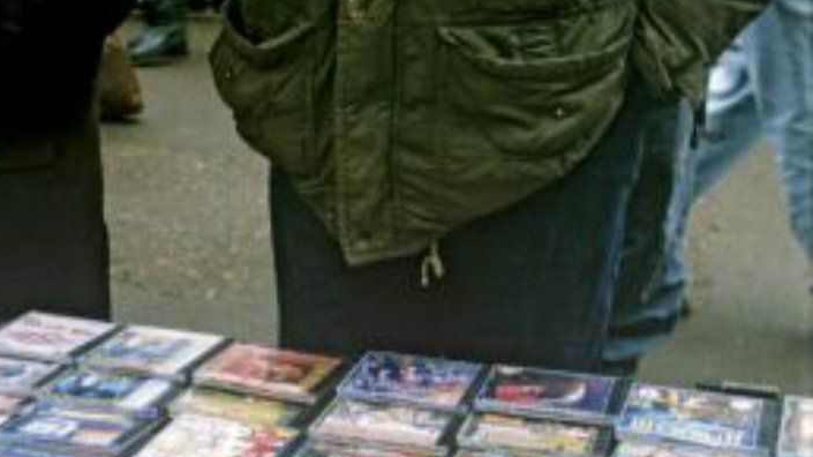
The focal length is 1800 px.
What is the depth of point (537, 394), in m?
1.633
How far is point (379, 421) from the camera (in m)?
1.578
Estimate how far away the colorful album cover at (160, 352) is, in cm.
177.8
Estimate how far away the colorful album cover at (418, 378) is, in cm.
167.7
